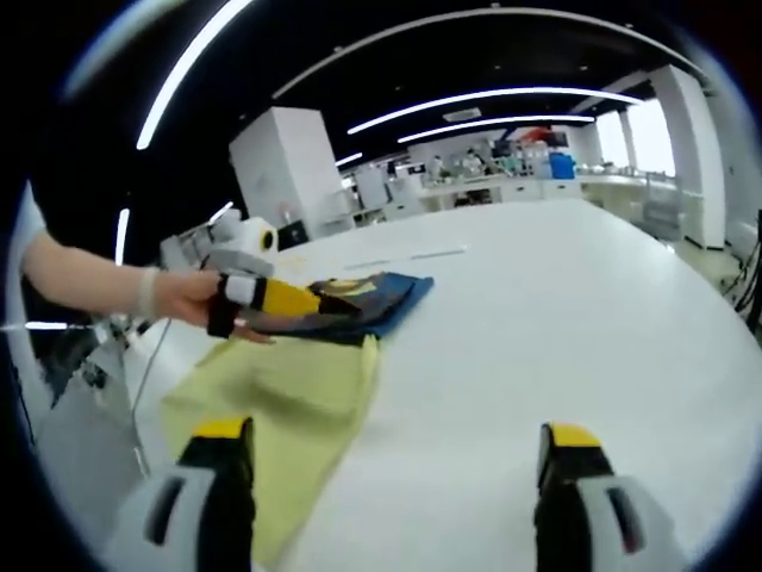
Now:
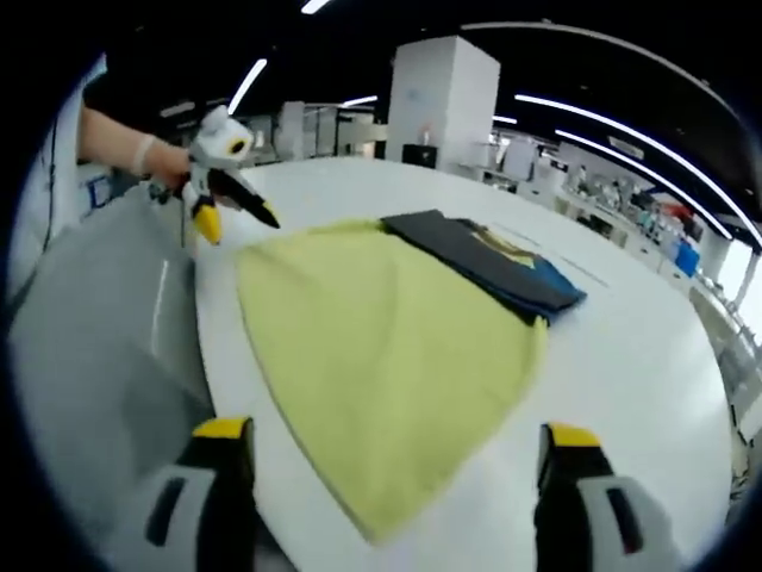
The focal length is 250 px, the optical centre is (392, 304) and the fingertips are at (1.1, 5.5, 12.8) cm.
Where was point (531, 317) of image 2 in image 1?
[362, 340]
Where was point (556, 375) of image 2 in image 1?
[397, 377]
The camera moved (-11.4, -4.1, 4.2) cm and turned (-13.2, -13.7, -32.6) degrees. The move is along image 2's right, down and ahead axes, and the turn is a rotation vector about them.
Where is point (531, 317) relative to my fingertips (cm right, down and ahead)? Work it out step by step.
In image 1: (362, 340)
Lens distortion: too large to triangulate
Depth ≈ 24.0 cm
Right of the camera ≈ 14.9 cm
Down from the camera ≈ 1.4 cm
Offset = (right, down, depth) - fingertips = (14.9, 1.4, 24.0) - (1.1, 5.5, 12.8) = (13.8, -4.1, 11.2) cm
Between the fingers? no
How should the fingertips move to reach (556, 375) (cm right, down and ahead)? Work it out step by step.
In image 1: (397, 377)
Lens distortion: too large to triangulate
Depth ≈ 18.2 cm
Right of the camera ≈ 14.6 cm
Down from the camera ≈ 6.4 cm
Offset = (right, down, depth) - fingertips = (14.6, 6.4, 18.2) - (1.1, 5.5, 12.8) = (13.5, 0.9, 5.4) cm
Between the fingers? no
